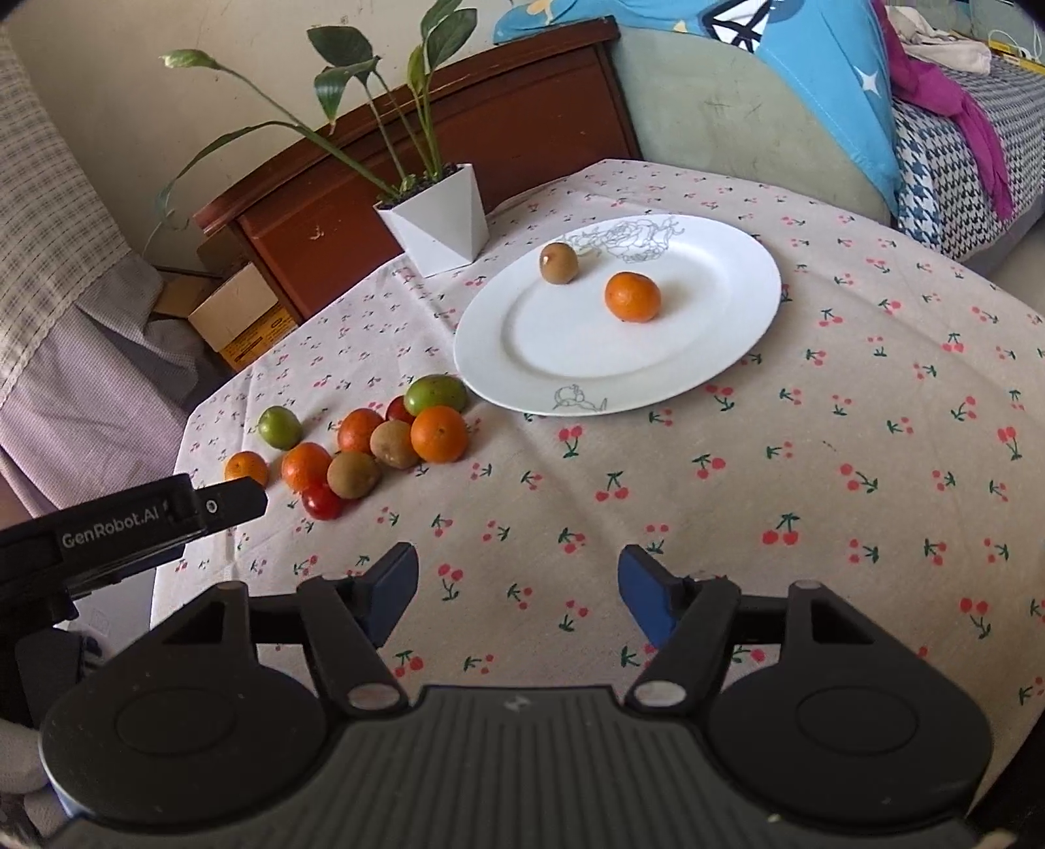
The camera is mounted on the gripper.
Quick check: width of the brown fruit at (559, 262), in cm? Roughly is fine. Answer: About 3 cm, judging by the image.
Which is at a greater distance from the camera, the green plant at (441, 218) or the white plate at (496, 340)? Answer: The green plant is further away.
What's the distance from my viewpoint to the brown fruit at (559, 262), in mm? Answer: Depth: 307 mm.
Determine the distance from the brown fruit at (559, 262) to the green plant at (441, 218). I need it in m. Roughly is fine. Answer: Best guess: 0.15 m.
